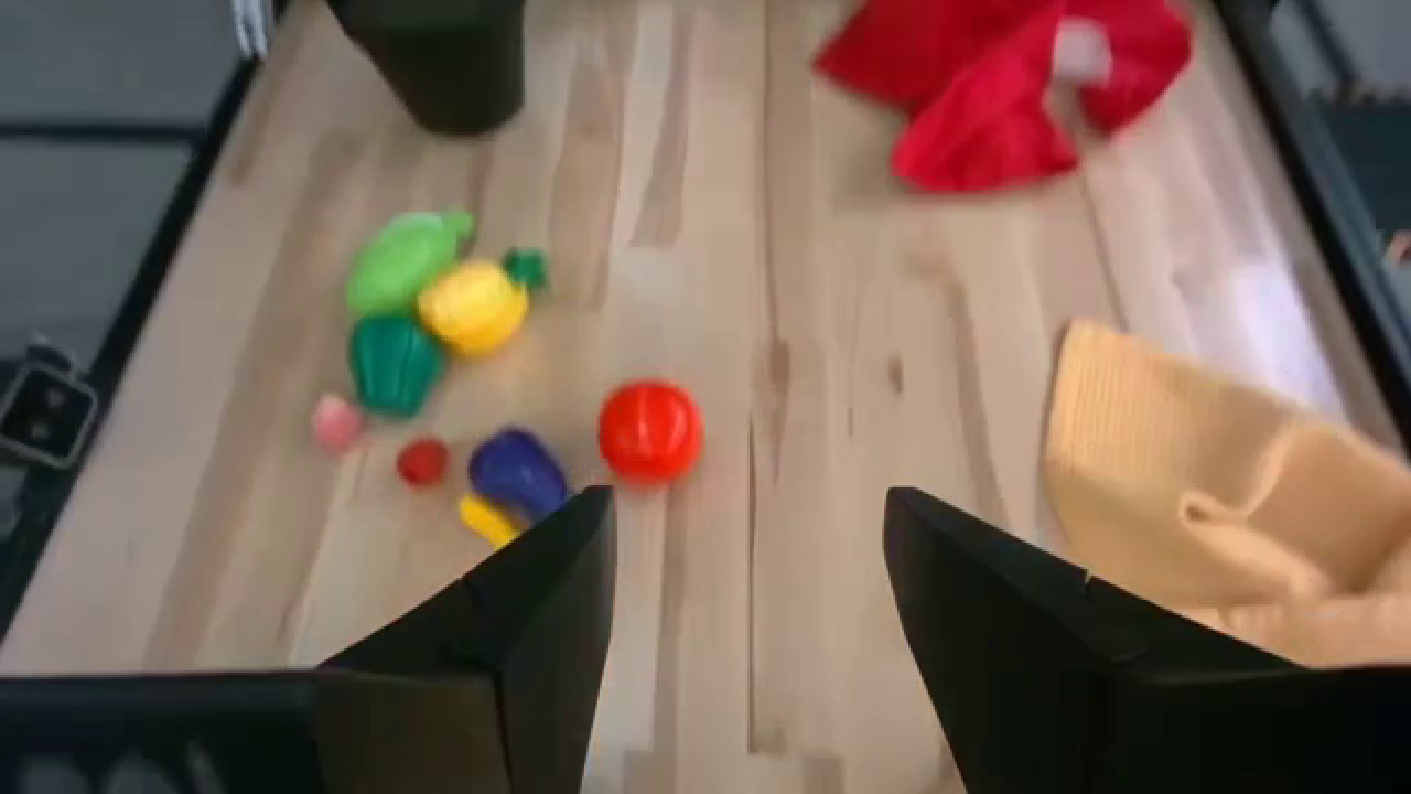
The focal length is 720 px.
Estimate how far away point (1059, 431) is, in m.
0.394
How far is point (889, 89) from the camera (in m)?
0.503
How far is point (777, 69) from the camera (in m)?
0.524
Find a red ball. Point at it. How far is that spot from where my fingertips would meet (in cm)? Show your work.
Where the fingertips would meet: pixel (768, 516), depth ≈ 10.9 cm
Red ball: pixel (649, 422), depth ≈ 35.7 cm
Ahead = object depth − fingertip depth = 35.7 − 10.9 = 24.8 cm
Right of the fingertips ≈ -3.5 cm
Down from the fingertips ≈ -0.5 cm
Total distance = √(ahead² + right² + down²) = √(24.8² + (-3.5)² + (-0.5)²) = 25.1 cm
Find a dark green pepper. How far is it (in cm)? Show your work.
Pixel: (393, 351)
Opposite edges: (396, 316), (396, 417)
Apparent span = 417 − 316 = 101 px
Physical span ≈ 5.3 cm
Depth = focal length × physical span / apparent span = 720 × 5.3 / 101 = 37.8 cm
